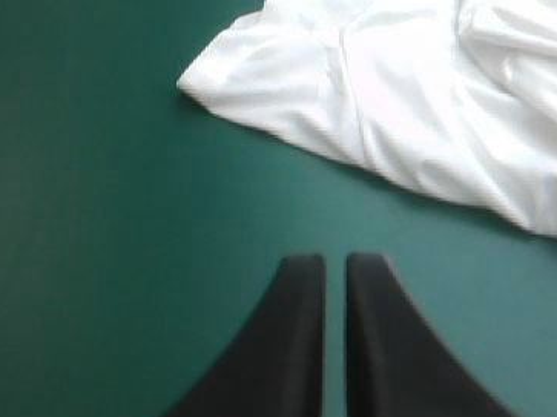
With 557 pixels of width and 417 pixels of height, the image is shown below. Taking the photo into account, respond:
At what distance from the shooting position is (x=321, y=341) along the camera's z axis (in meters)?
0.107

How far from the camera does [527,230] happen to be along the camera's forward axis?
0.405 metres

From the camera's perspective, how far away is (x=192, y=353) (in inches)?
14.96

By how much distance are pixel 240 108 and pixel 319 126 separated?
0.164 ft

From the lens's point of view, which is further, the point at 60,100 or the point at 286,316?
the point at 60,100

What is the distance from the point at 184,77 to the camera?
0.448 m

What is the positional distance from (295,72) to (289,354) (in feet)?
1.235

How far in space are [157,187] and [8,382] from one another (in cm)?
11.8

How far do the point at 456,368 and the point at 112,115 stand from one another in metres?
0.391

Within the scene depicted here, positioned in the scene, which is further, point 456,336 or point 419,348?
point 456,336

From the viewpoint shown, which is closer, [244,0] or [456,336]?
[456,336]

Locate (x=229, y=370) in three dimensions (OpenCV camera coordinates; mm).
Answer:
(-5, 17, 86)

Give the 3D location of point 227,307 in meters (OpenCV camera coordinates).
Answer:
(-0.025, 0.048, 0.391)

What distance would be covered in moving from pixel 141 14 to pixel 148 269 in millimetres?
182

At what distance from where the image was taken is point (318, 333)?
0.100 metres

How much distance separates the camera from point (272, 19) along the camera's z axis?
478mm

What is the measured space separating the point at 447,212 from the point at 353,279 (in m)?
0.317

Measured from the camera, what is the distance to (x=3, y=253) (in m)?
0.410

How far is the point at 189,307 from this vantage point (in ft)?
1.286

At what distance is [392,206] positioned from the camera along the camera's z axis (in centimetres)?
41.6

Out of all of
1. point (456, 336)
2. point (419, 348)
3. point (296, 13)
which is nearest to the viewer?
point (419, 348)

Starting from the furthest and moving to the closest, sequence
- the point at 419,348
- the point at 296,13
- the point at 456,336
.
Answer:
the point at 296,13 > the point at 456,336 > the point at 419,348

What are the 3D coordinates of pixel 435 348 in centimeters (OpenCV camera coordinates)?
(1.8, 1.6, 9.0)
